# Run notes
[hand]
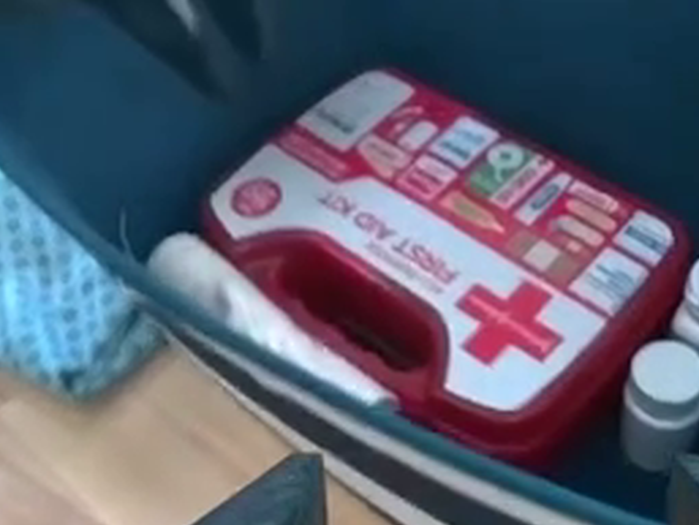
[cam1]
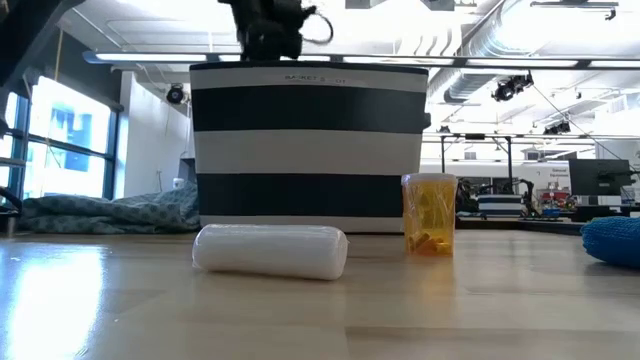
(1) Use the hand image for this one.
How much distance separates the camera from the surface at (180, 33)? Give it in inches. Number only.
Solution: 13.8
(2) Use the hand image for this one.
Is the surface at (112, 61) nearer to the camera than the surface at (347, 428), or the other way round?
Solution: surface at (347, 428)
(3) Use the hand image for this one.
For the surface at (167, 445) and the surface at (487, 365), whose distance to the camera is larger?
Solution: surface at (167, 445)
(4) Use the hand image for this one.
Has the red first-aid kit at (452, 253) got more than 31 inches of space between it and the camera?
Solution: No
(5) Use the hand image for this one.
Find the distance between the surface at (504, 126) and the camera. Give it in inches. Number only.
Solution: 20.5
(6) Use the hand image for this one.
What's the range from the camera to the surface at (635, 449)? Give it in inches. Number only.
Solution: 17.4
